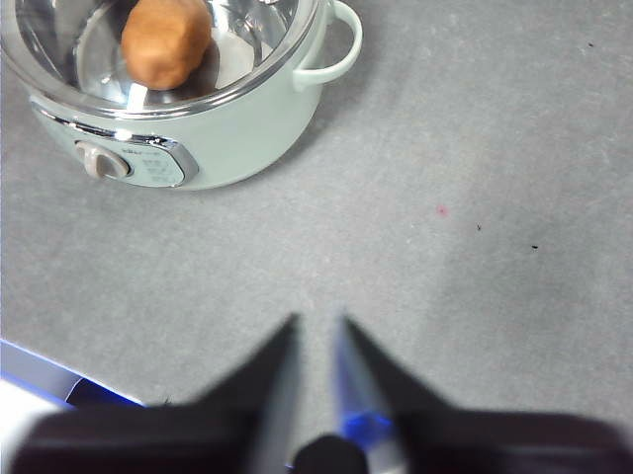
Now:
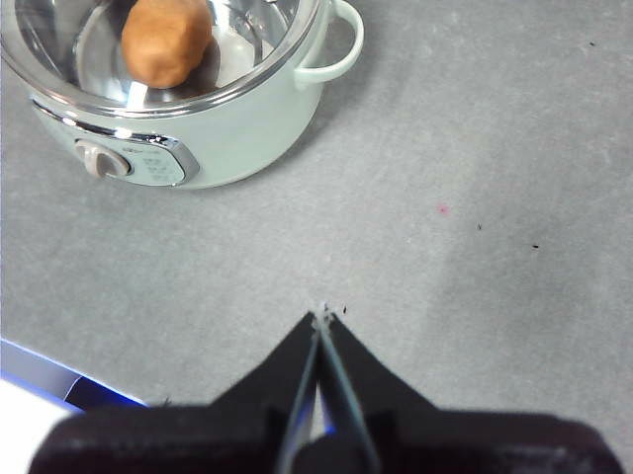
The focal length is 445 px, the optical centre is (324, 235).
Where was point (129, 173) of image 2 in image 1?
[128, 174]
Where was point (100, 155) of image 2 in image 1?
[100, 156]
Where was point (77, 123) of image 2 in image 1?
[77, 125]
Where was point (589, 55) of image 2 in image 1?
[589, 56]
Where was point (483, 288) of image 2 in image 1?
[482, 289]
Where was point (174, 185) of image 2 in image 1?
[174, 186]
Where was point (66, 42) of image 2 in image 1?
[67, 45]
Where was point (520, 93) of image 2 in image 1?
[519, 94]
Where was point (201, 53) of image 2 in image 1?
[200, 55]
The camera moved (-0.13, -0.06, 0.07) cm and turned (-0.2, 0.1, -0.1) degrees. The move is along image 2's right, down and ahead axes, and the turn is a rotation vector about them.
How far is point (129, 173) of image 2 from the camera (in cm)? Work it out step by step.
In image 1: (128, 174)
Lens distortion: small
Without the rotation = (128, 174) rotated by (0.2, -0.1, 0.1) degrees = (127, 172)
Shift in x = 127 - 129 = -2 px, too small to triangulate
Estimated depth ≈ 34.1 cm
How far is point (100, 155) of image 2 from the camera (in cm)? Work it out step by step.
In image 1: (100, 156)
Lens distortion: small
Without the rotation = (100, 156) rotated by (0.2, -0.1, 0.1) degrees = (99, 154)
Shift in x = 99 - 100 = -1 px, too small to triangulate
Estimated depth ≈ 31.5 cm
